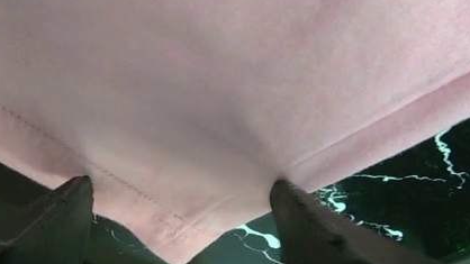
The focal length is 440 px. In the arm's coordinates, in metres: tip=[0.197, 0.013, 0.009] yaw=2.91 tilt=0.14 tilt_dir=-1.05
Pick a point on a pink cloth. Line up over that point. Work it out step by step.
Pink cloth: pixel (188, 34)
Spot straight below the gripper: (183, 186)
Offset right in the picture ~ 0.001 m
Offset up in the picture ~ 0.060 m
Picture right, in the arm's axes = (cos(yaw), sin(yaw)) = (cos(2.91), sin(2.91)) = (-0.973, 0.230)
Picture up, in the arm's axes = (-sin(yaw), cos(yaw)) = (-0.230, -0.973)
Move = offset right * picture right + offset up * picture up = 0.001 * (-0.973, 0.230) + 0.060 * (-0.230, -0.973) = (-0.015, -0.058) m
New position = tip + move = (0.197, 0.013) + (-0.015, -0.058) = (0.182, -0.045) m
Length of the move = sqrt((-0.015)**2 + (-0.058)**2) = 0.060 m
Lined up to begin with (within 0.02 m)? 0.060 >= 0.02, so no
